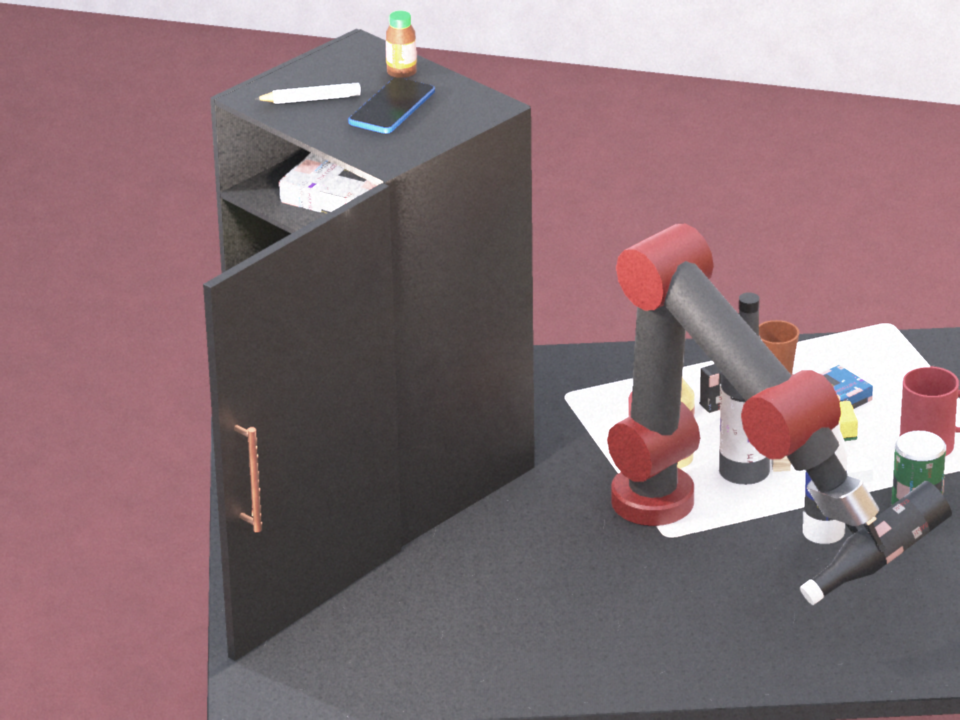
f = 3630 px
The straight-line distance between the phone near (x=391, y=105) and the bottle near (x=891, y=533) is 0.9 m.
Between the surface at (x=539, y=255) and the bottle near (x=891, y=533), the one that comes first in depth is the bottle near (x=891, y=533).
The segment joining the surface at (x=923, y=479) and the marker near (x=311, y=93) has a length of 1.0 m.
Along the camera's viewing axis, the phone near (x=391, y=105) is 5.1 m out.
Of the two, the surface at (x=702, y=12) and the surface at (x=932, y=432), the farther is the surface at (x=702, y=12).
The marker near (x=311, y=93) appears at a camera distance of 5.1 m.
Looking through the camera, the surface at (x=839, y=370) is about 5.6 m away.
Relative to the camera, the surface at (x=923, y=479) sits at a depth of 5.2 m.
